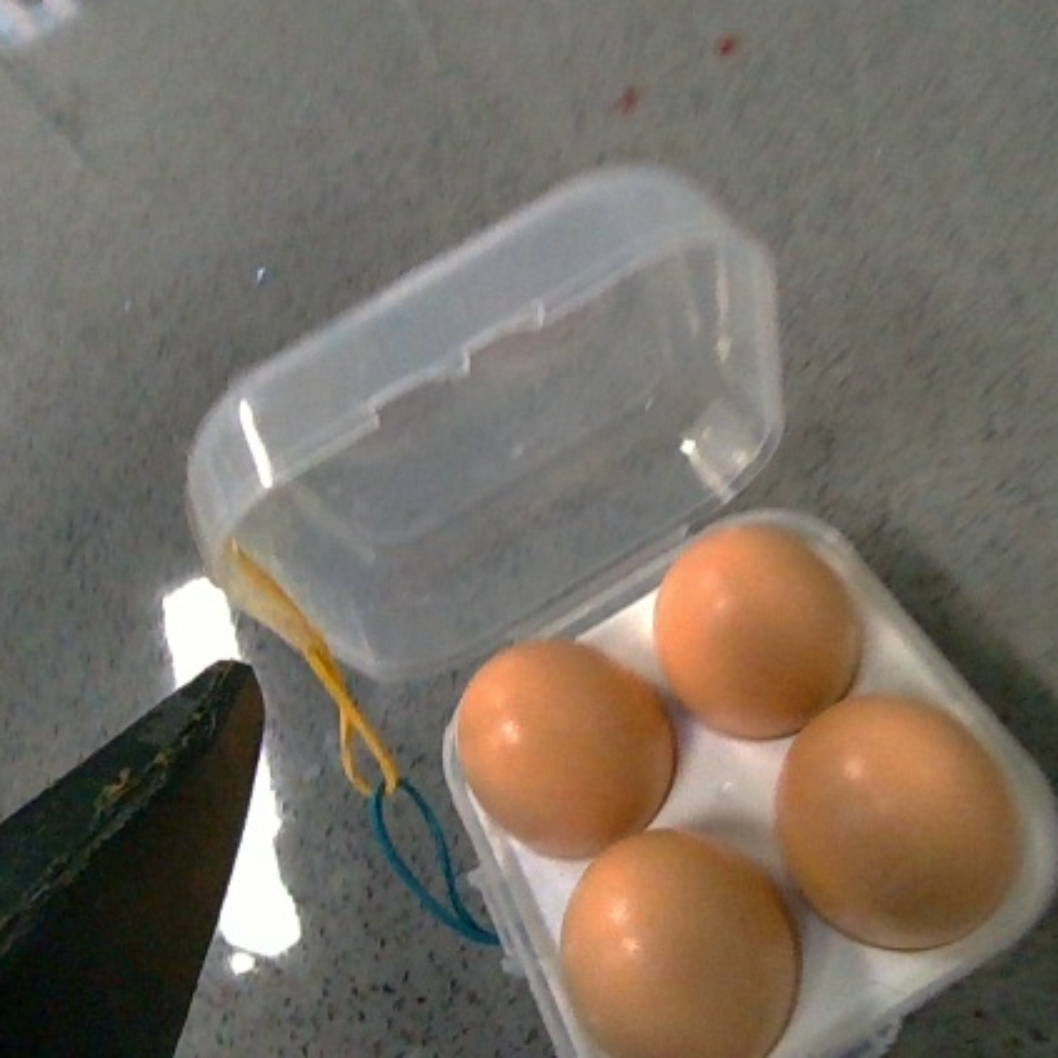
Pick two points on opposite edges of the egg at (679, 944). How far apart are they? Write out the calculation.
Real span ~ 4.1 cm
Edges: (561, 944), (796, 944)
Apparent span = 796 - 561 = 235 px
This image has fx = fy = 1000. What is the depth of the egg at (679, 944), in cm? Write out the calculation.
Distance from the camera = focal length * real span / apparent span = 1000 * 4.1 / 235 = 17.4 cm
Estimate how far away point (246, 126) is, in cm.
50.8
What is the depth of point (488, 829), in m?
0.21
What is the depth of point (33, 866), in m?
0.07
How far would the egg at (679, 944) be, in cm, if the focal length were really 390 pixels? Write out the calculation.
Distance from the camera = focal length * real span / apparent span = 390 * 4.1 / 235 = 6.8 cm
